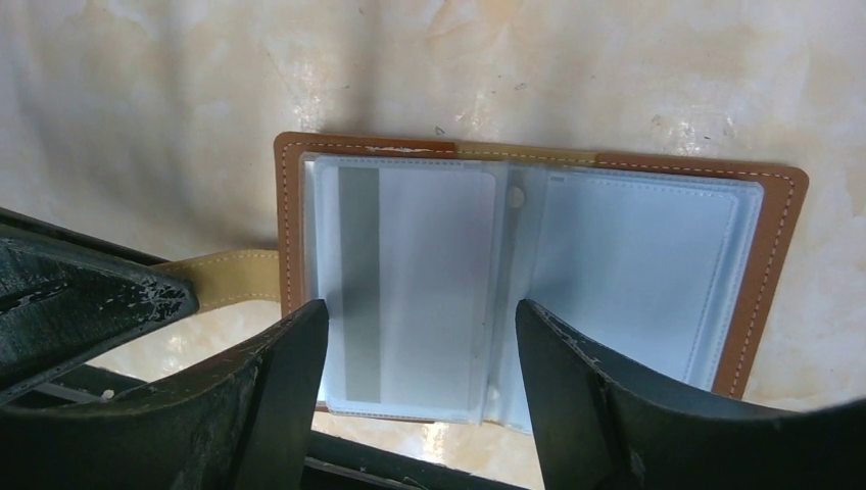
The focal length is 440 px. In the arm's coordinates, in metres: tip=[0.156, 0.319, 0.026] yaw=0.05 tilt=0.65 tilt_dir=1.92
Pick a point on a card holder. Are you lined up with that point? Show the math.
Card holder: pixel (443, 239)
Going straight down, the gripper lands at: (422, 307)
Gap right in the picture ~ 0.006 m
Gap up in the picture ~ 0.025 m
Picture right, in the arm's axes = (cos(yaw), sin(yaw)) = (cos(0.05), sin(0.05)) = (0.999, 0.050)
Picture up, in the arm's axes = (-sin(yaw), cos(yaw)) = (-0.050, 0.999)
Move = gap right * picture right + gap up * picture up = 0.006 * (0.999, 0.050) + 0.025 * (-0.050, 0.999) = (0.005, 0.025) m
Goal = tip + move = (0.156, 0.319) + (0.005, 0.025) = (0.161, 0.344) m
Distance to move = sqrt(0.005**2 + 0.025**2) = 0.025 m
Lined up (within 0.02 m)? 0.025 >= 0.02, so no
